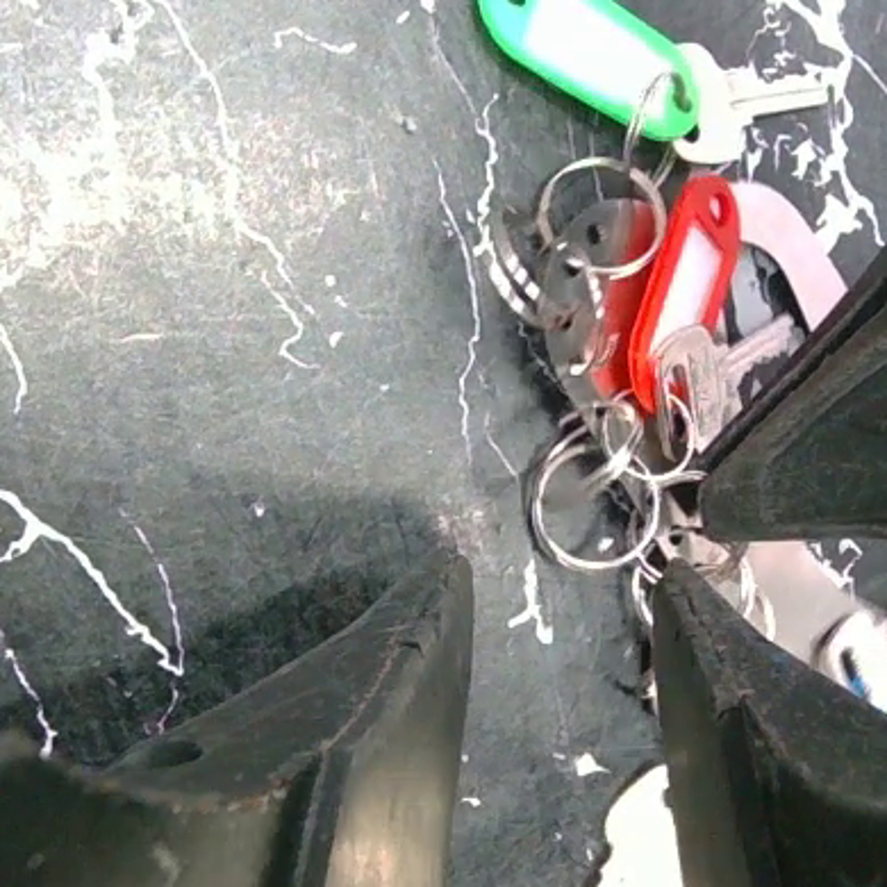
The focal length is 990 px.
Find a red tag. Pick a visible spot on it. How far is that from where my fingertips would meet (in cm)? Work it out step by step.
Where the fingertips would meet: at (557, 577), depth ≈ 14.9 cm
Red tag: at (694, 262), depth ≈ 18.0 cm
Forward = object depth − fingertip depth = 18.0 − 14.9 = 3.1 cm
Right of the fingertips ≈ 2.5 cm
Down from the fingertips ≈ -5.4 cm
Straight-line distance = √(forward² + right² + down²) = √(3.1² + 2.5² + (-5.4)²) = 6.7 cm
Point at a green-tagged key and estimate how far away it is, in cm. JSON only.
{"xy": [560, 28], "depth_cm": 17.4}
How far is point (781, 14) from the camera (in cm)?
21.3
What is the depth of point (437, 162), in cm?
16.7
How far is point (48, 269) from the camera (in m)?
0.13
